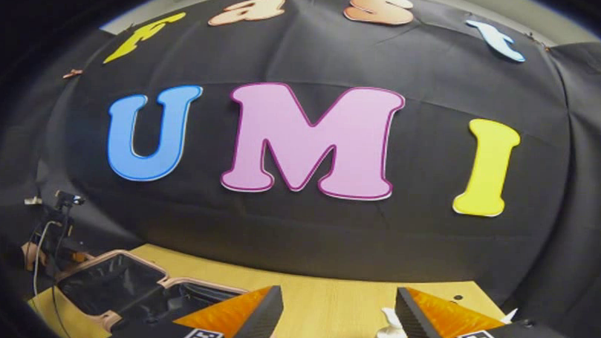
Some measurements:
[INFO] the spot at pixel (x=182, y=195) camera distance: 53 cm
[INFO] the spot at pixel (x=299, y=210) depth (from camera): 49 cm
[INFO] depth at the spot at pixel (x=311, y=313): 39 cm
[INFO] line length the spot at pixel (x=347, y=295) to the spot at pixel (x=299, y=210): 27 cm
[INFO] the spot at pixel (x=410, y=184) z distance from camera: 44 cm
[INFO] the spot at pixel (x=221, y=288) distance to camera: 41 cm
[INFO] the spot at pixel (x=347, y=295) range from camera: 46 cm
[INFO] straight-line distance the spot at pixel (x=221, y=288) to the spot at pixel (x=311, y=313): 21 cm
